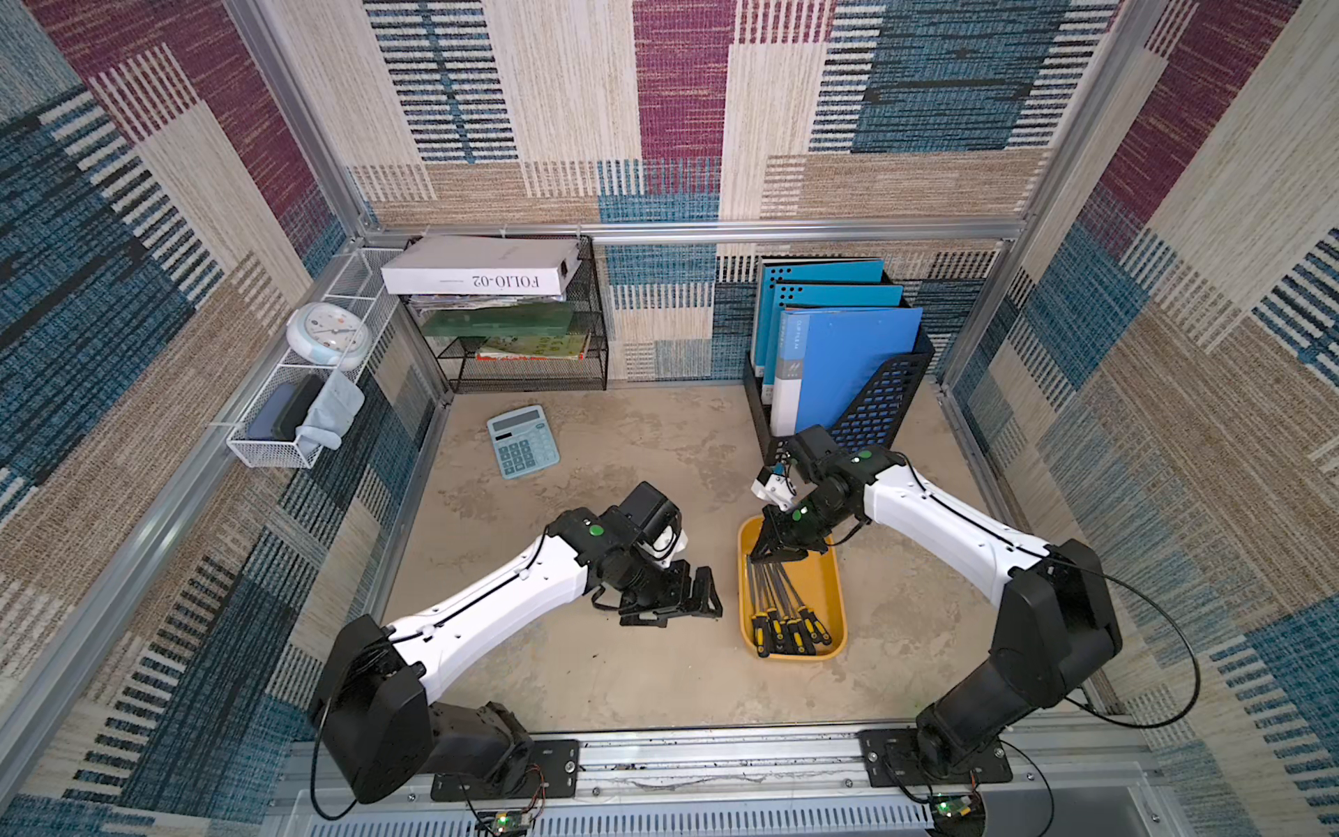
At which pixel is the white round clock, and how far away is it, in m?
(330, 334), 0.763 m
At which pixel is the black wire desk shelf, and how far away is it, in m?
(510, 314), 1.021 m
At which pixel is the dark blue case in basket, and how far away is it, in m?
(285, 405), 0.665 m
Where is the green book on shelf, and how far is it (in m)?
(537, 319), 1.056 m
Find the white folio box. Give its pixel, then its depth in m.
(502, 263), 0.839 m
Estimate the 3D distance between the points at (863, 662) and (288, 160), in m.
1.173
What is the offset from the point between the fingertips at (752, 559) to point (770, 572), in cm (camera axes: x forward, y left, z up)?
11.2, -4.8, -5.0
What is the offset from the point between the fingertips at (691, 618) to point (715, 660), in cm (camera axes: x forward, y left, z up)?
8.3, -4.1, -9.5
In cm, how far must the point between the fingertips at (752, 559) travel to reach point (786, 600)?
13.9
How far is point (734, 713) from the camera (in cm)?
80.0
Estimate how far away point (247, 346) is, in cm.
70.8
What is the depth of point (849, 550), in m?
0.966
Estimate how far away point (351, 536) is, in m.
0.918
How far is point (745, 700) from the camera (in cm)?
81.0
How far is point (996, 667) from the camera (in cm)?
50.0
